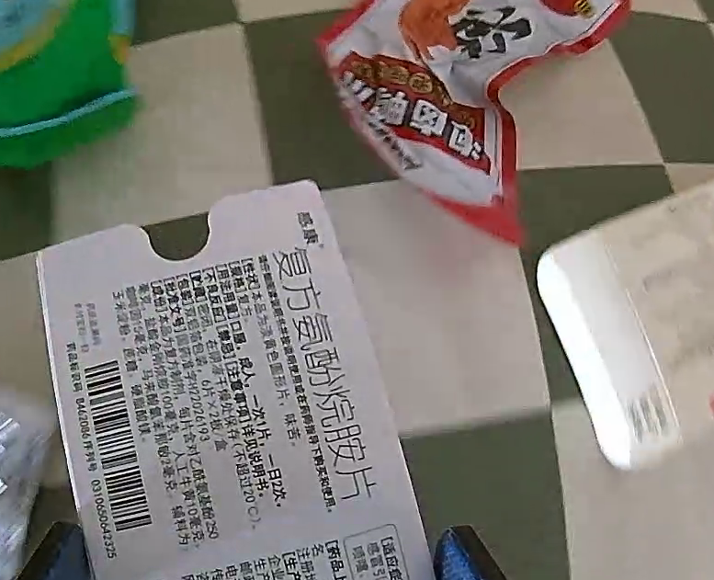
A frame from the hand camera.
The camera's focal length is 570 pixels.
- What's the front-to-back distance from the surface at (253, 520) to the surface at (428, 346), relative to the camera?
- How much farther the surface at (428, 346) is than the surface at (253, 520) from the camera: 2.2 inches.
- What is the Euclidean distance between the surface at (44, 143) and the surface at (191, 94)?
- In the real scene, the surface at (44, 143) and the surface at (191, 94) are separated by 2.2 inches, point to point.
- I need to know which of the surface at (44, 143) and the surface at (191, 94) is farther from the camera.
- Ranking the surface at (44, 143) and the surface at (191, 94) by depth, the farther comes out as the surface at (191, 94).
